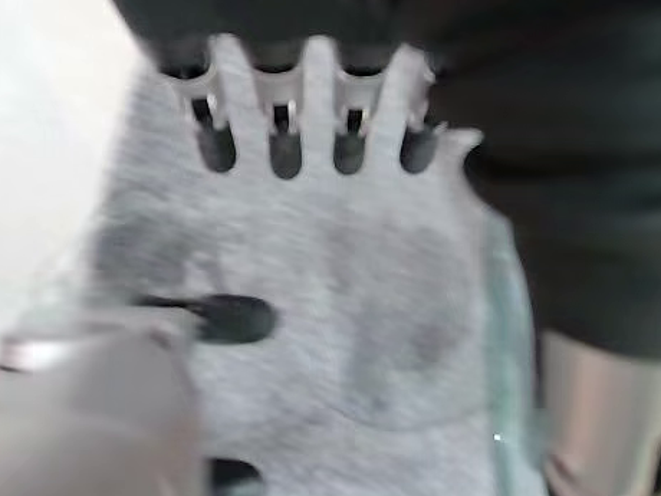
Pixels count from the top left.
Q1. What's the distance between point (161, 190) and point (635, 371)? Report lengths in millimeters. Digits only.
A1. 634

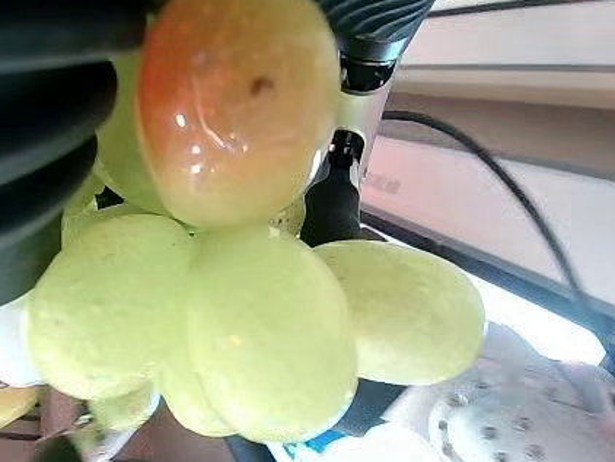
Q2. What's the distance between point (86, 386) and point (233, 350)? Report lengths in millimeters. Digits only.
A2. 26

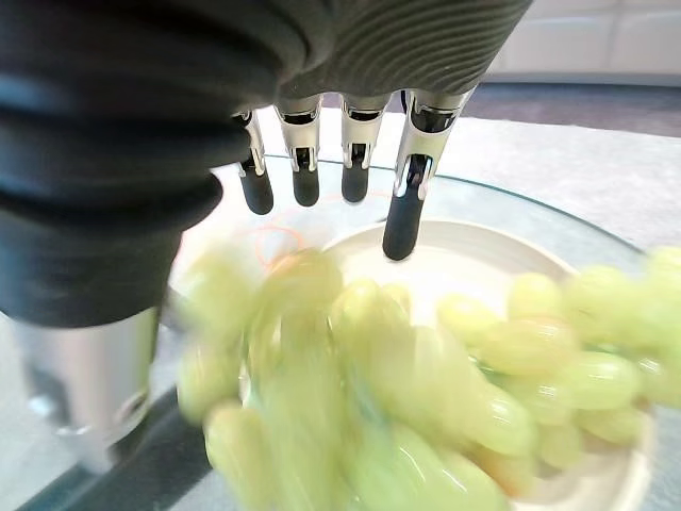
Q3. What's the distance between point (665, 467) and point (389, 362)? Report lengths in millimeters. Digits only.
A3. 146

